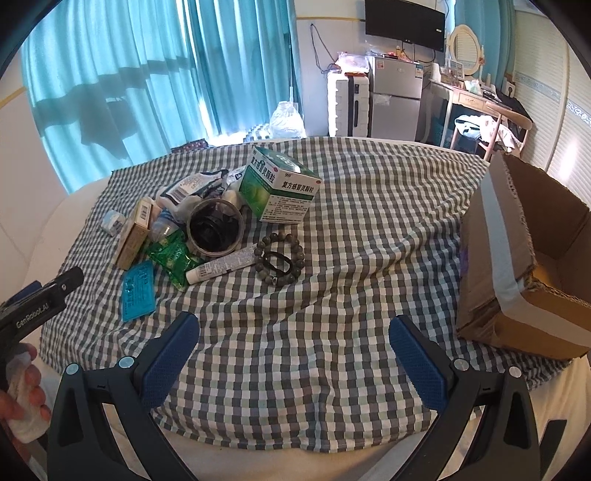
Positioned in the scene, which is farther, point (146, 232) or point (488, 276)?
point (146, 232)

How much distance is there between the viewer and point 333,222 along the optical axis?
1.097 ft

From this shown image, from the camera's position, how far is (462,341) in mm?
203

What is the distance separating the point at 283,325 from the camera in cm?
24.4

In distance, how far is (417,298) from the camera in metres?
0.252

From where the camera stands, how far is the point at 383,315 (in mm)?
242

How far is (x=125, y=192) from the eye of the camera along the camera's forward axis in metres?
0.462

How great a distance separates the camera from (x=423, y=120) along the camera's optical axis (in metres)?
1.606

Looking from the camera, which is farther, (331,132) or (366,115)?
(331,132)

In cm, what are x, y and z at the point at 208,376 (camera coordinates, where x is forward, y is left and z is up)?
(21.2, 9.7, -14.2)

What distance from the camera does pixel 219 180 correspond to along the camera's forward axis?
334 mm

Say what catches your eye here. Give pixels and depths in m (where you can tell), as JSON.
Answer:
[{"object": "white tube", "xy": [224, 266], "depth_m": 0.298}, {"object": "green packet", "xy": [172, 257], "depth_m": 0.289}, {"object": "open cardboard box", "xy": [525, 259]}, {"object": "green-and-white medicine box", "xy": [281, 185], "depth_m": 0.254}, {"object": "bead bracelet", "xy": [279, 261]}, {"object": "checked cloth", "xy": [332, 229], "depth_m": 0.327}]

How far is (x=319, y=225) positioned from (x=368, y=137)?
159.6 centimetres

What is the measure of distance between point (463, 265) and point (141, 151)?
1503mm

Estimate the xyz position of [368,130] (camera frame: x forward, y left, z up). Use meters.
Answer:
(1.533, -0.566, 0.917)

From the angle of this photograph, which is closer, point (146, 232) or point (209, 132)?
point (146, 232)

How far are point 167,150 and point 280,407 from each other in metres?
1.606

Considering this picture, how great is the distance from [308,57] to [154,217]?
1.872 metres
